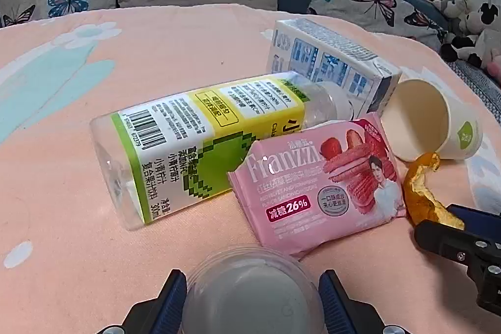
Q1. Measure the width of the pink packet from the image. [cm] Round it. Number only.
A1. 6

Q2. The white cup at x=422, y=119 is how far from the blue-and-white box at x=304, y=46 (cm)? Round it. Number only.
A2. 12

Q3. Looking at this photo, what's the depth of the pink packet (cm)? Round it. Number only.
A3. 15

